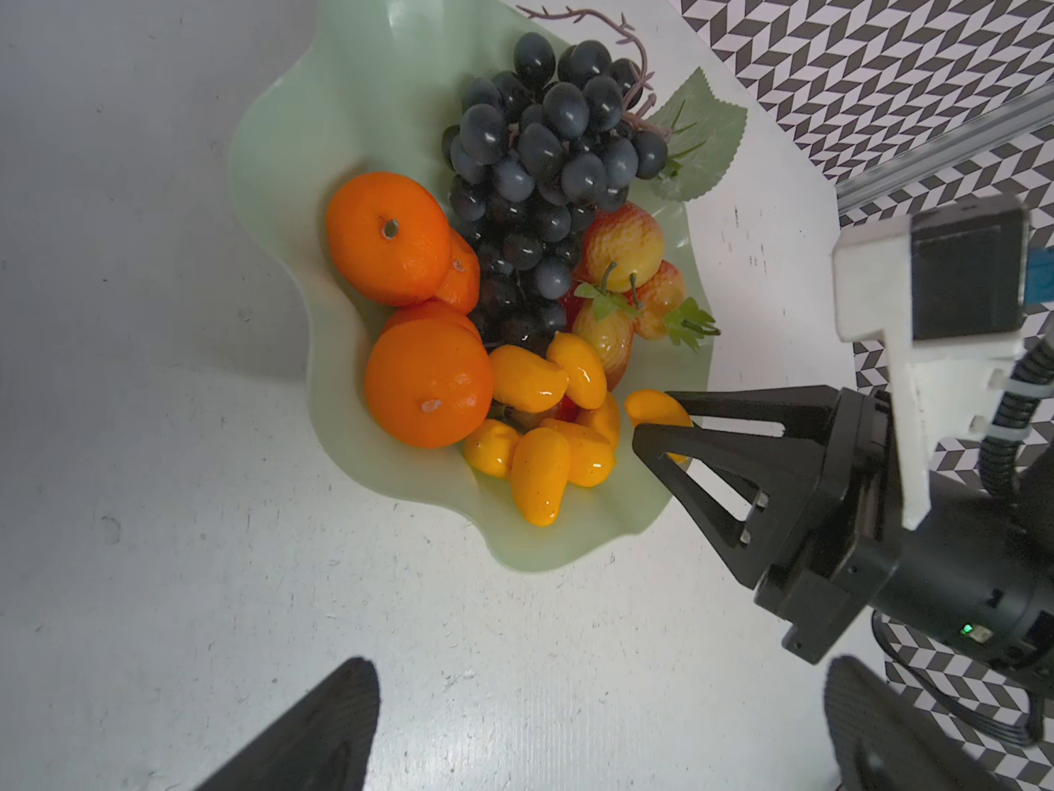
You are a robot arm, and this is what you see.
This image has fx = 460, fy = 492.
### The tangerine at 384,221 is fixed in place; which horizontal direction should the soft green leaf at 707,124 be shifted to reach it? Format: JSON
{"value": "left"}

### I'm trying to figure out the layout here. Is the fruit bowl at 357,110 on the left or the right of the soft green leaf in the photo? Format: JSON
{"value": "left"}

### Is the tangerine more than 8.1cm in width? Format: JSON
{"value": false}

